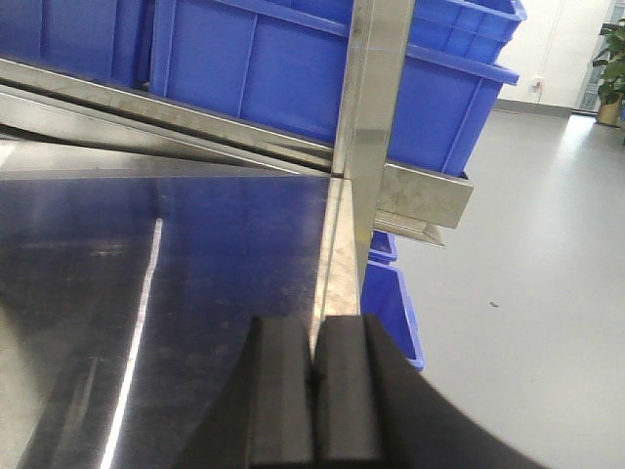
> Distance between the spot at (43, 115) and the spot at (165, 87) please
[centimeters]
~15.5 cm
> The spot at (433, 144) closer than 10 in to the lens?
no
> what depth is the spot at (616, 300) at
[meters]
~1.964 m
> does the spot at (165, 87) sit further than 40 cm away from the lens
yes
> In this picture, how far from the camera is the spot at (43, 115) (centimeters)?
~57.0 cm
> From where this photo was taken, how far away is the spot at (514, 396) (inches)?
~54.8 in
